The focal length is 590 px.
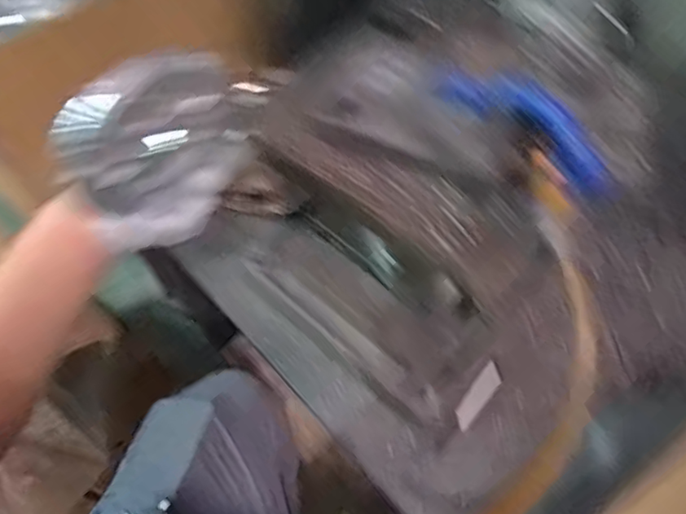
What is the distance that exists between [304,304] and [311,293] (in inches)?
0.64

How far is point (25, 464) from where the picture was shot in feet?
1.887

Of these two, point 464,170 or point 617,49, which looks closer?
point 464,170

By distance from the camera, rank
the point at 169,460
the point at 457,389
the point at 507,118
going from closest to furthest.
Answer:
the point at 507,118 < the point at 169,460 < the point at 457,389

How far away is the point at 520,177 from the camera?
426 mm

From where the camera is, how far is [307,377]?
0.730 metres

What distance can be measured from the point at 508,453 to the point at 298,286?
0.316 m

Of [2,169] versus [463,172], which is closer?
[463,172]

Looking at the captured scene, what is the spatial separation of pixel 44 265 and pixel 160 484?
0.266m

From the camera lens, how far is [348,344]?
73.2cm

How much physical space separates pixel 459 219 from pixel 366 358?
32.1 cm

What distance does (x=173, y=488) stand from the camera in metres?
0.576

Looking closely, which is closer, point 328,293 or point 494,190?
point 494,190

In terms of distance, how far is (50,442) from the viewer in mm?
589

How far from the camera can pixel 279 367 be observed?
0.736 m

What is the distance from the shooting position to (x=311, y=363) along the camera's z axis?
733 millimetres

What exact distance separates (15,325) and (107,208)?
4.27 inches

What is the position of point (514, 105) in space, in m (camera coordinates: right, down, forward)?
(0.121, -0.107, 0.411)

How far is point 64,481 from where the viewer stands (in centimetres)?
59.6

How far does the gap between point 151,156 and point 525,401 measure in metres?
0.510

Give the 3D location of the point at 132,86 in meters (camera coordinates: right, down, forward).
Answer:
(-0.127, -0.102, 0.352)

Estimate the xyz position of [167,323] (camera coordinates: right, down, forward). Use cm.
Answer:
(-36.5, 13.9, 122.0)

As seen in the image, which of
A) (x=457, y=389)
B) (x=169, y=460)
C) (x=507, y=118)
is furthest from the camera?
(x=457, y=389)
